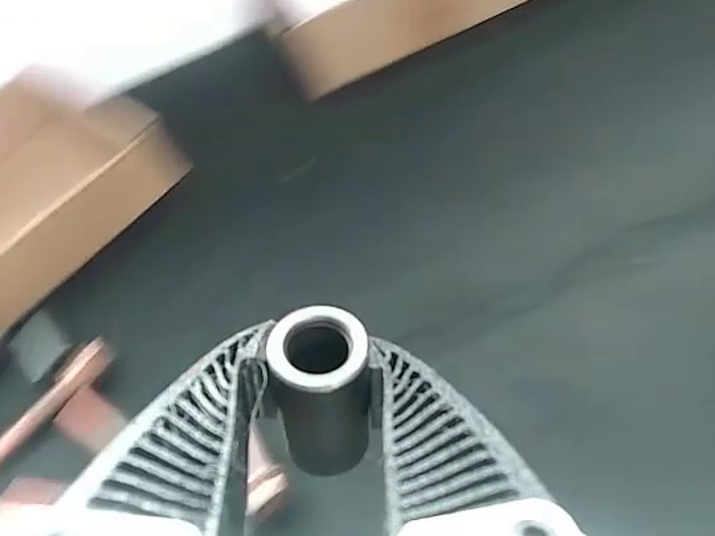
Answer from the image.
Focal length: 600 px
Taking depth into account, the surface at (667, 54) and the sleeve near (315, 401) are 11.4 inches apart.
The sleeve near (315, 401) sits 4.5 inches from the camera.
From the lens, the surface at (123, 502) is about 3.3 inches away.
